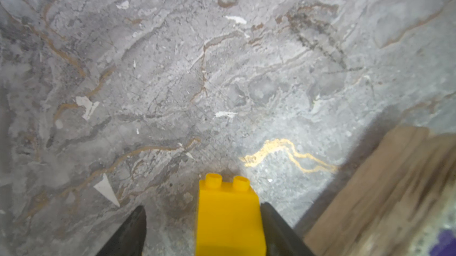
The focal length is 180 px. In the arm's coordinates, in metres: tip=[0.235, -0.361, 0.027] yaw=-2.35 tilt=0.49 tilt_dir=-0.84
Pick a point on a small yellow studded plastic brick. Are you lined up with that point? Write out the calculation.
Small yellow studded plastic brick: at (228, 224)
Going straight down, the gripper lands at: (201, 216)
Gap right in the picture ≈ 0.012 m
Gap up in the picture ≈ 0.003 m
Picture right, in the arm's axes = (cos(yaw), sin(yaw)) = (cos(-2.35), sin(-2.35)) = (-0.703, -0.711)
Picture up, in the arm's axes = (-sin(yaw), cos(yaw)) = (0.711, -0.703)
Move = gap right × picture right + gap up × picture up = 0.012 × (-0.703, -0.711) + 0.003 × (0.711, -0.703) = (-0.006, -0.011) m
Target = tip + move = (0.235, -0.361) + (-0.006, -0.011) = (0.229, -0.372) m
Length of the move = √((-0.006)² + (-0.011)²) = 0.013 m
Lined up (within 0.02 m)? 0.013 < 0.02, so yes
